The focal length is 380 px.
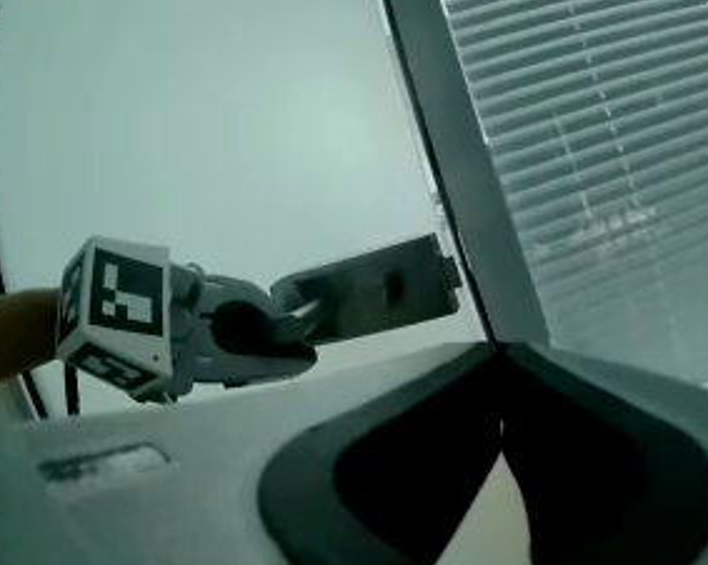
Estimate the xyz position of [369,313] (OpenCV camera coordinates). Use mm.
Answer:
(13, 27, 344)

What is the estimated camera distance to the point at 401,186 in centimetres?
39.8

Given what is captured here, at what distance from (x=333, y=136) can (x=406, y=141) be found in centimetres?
8.3

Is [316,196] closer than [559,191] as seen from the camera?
No

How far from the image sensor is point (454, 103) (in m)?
0.352

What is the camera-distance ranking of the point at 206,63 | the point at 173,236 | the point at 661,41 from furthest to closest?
the point at 173,236, the point at 206,63, the point at 661,41

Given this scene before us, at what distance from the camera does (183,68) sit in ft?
1.490

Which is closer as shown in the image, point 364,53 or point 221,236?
point 364,53

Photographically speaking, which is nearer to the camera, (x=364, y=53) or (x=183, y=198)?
(x=364, y=53)

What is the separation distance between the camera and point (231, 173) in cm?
46.2

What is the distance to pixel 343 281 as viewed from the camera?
35.4cm

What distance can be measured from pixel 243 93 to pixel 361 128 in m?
0.158

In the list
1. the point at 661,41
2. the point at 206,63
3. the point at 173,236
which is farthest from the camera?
the point at 173,236

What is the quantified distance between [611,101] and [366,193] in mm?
295

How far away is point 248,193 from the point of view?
460 millimetres

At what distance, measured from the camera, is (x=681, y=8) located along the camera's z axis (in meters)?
0.236

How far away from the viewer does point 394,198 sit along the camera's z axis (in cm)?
40.4

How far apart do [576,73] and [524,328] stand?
0.965 feet

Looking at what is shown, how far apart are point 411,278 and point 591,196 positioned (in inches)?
8.47

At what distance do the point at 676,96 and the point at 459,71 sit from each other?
260mm

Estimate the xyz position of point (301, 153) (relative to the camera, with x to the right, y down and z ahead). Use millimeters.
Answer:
(-65, -140, 426)

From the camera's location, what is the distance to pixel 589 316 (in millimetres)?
372

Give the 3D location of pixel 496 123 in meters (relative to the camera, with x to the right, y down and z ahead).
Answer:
(0.143, -0.163, 0.349)
